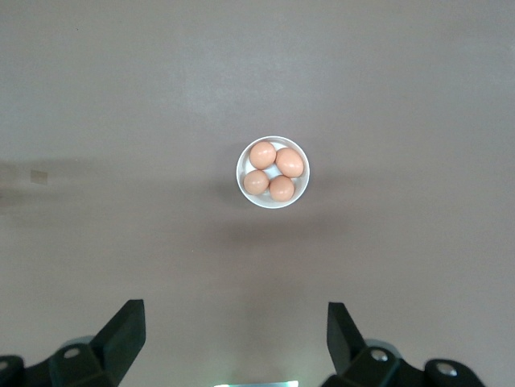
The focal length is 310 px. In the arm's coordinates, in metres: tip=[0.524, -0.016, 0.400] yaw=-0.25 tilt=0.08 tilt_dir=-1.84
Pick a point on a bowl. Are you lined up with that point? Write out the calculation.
Bowl: pixel (263, 201)
Going straight down, the gripper lands at: (251, 189)
Error right in the image: about 0.020 m
Error up in the image: about -0.023 m
Image right, in the arm's axes = (cos(yaw), sin(yaw)) = (cos(-0.25), sin(-0.25)) = (0.969, -0.247)
Image up, in the arm's axes = (-sin(yaw), cos(yaw)) = (0.247, 0.969)
Move = error right * image right + error up * image up = 0.020 * (0.969, -0.247) + (-0.023) * (0.247, 0.969) = (0.014, -0.027) m
Target = tip + move = (0.524, -0.016) + (0.014, -0.027) = (0.538, -0.043) m
Distance to move = sqrt(0.014^2 + (-0.027)^2) = 0.030 m
Lined up (within 0.02 m)? 0.030 >= 0.02, so no
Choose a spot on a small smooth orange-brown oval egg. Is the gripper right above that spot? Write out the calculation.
Small smooth orange-brown oval egg: pixel (261, 157)
Going straight down, the gripper lands at: (251, 189)
Error right in the image: about 0.018 m
Error up in the image: about 0.051 m
Image right, in the arm's axes = (cos(yaw), sin(yaw)) = (cos(-0.25), sin(-0.25)) = (0.969, -0.247)
Image up, in the arm's axes = (-sin(yaw), cos(yaw)) = (0.247, 0.969)
Move = error right * image right + error up * image up = 0.018 * (0.969, -0.247) + 0.051 * (0.247, 0.969) = (0.030, 0.045) m
Target = tip + move = (0.524, -0.016) + (0.030, 0.045) = (0.554, 0.029) m
Distance to move = sqrt(0.030^2 + 0.045^2) = 0.054 m
Lined up (within 0.02 m)? 0.054 >= 0.02, so no
